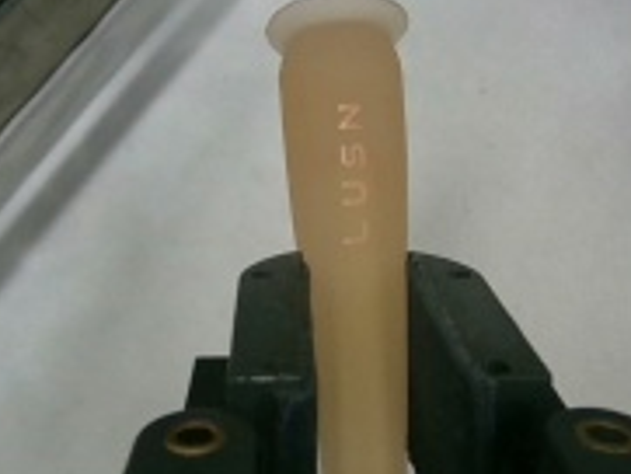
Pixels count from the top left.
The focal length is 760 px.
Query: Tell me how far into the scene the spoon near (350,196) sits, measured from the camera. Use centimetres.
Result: Somewhere near 8.8cm.
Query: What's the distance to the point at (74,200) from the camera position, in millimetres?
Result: Roughly 169mm.
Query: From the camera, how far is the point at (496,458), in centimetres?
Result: Maybe 7.1cm.
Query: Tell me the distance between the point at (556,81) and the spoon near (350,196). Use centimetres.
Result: The distance is about 12.1cm.
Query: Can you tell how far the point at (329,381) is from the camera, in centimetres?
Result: About 8.6cm.
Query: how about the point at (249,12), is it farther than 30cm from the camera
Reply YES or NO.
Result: NO.
